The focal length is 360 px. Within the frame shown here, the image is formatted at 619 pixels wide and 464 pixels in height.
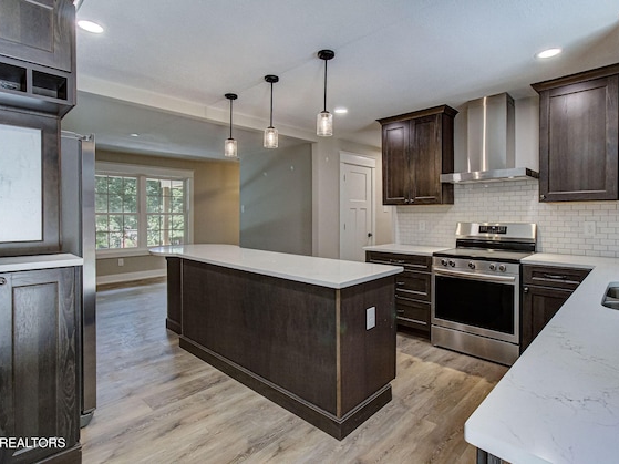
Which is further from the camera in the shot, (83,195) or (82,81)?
(82,81)

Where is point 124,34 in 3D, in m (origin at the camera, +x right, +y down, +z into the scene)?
(-1.21, -1.29, 2.38)

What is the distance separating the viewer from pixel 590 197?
2856 millimetres

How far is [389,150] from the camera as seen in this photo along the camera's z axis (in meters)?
4.20

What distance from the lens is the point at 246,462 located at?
1840 mm

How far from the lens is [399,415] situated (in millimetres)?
2211

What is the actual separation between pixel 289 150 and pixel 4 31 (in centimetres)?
398

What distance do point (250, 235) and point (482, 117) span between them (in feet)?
14.3

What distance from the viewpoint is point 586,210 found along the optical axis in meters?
3.11

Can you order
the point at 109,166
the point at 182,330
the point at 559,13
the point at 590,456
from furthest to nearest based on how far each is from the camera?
the point at 109,166, the point at 182,330, the point at 559,13, the point at 590,456

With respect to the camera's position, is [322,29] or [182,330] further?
[182,330]

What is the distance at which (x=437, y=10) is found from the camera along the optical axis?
6.62 ft

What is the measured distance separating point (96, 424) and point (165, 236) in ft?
18.2

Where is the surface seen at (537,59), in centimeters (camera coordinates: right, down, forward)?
(172, -130, 262)

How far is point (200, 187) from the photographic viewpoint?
7.71 m

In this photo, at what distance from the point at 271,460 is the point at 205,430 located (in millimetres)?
497

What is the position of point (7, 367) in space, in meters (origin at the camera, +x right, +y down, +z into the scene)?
(-1.36, 0.61, 1.66)

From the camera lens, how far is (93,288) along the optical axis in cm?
226

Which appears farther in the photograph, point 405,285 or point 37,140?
point 405,285

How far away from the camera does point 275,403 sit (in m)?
2.39

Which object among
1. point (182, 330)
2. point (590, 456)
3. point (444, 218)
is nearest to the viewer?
point (590, 456)

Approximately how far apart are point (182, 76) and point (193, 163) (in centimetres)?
467

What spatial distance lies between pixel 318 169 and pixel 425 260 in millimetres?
2172
